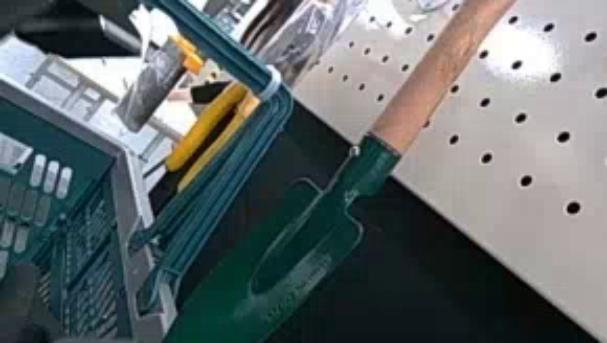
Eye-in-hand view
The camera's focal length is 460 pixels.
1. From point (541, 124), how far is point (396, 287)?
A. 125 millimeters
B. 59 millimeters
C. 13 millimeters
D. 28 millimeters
A
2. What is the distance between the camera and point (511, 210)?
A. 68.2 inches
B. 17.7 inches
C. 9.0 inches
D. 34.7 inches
C
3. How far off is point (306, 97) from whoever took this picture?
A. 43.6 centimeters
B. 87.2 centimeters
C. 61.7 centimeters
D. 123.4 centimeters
A
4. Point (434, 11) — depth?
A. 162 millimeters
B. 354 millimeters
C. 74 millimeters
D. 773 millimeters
B
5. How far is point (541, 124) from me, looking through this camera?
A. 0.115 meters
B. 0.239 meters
B
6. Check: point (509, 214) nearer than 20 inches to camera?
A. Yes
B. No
A
